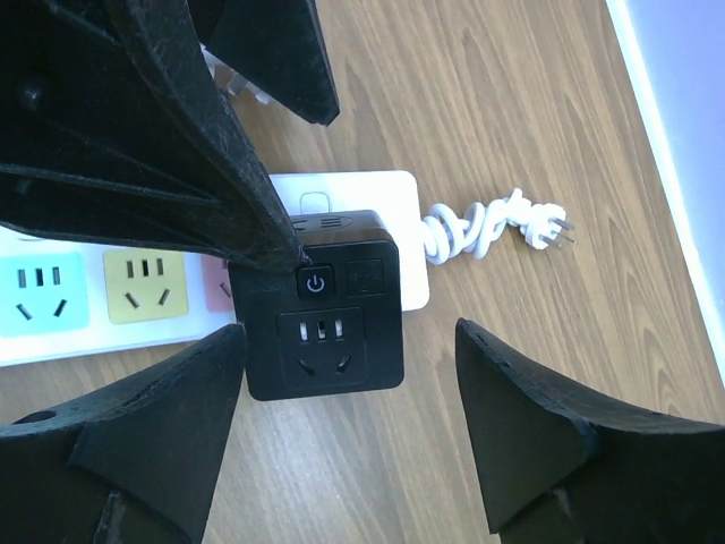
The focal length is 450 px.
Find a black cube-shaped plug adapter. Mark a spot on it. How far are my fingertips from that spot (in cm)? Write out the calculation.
Where the fingertips would meet: at (349, 333), depth ≈ 14.9 cm
Black cube-shaped plug adapter: at (323, 323), depth ≈ 16.0 cm
Forward = object depth − fingertip depth = 16.0 − 14.9 = 1.1 cm
Right of the fingertips ≈ -1.0 cm
Down from the fingertips ≈ -0.2 cm
Straight-line distance = √(forward² + right² + down²) = √(1.1² + (-1.0)² + (-0.2)²) = 1.5 cm
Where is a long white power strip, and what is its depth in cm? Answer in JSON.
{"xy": [74, 299], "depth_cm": 19.5}
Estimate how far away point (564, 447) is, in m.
0.069
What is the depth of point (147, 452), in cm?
8.6
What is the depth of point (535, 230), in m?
0.289
